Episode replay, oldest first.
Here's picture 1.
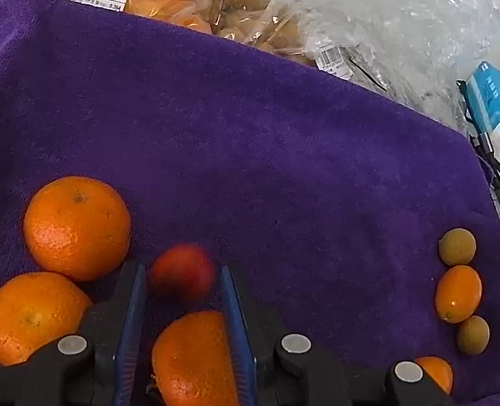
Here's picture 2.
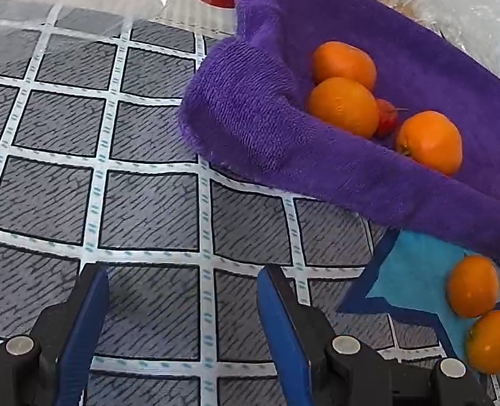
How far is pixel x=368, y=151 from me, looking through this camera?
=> 15.5 centimeters
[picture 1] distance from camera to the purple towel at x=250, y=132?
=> 21.7 centimeters
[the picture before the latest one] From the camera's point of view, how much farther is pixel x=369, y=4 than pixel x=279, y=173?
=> 6.0 centimeters
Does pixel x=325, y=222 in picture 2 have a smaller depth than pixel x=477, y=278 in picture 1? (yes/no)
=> yes
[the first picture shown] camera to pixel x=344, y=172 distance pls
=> 23.4 centimeters
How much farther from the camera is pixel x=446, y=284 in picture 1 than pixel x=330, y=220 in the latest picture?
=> 3.1 centimeters
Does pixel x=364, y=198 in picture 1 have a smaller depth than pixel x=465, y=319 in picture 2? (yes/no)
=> no
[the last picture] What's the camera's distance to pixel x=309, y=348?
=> 8.0 centimeters
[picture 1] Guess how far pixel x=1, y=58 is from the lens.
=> 13.3 centimeters
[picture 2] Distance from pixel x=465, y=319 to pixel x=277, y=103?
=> 15.4 centimeters
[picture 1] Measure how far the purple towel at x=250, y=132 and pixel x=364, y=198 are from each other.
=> 8.3 centimeters
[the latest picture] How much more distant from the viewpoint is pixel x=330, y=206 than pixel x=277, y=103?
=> 3.5 centimeters
